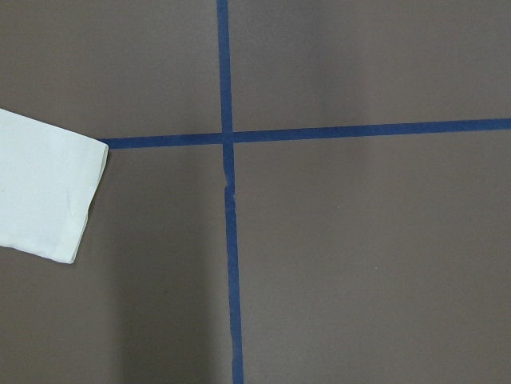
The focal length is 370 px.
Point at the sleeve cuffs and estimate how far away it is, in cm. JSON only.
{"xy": [44, 192], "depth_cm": 34.4}
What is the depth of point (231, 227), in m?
0.34
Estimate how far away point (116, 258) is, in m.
0.34
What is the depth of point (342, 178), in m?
0.34
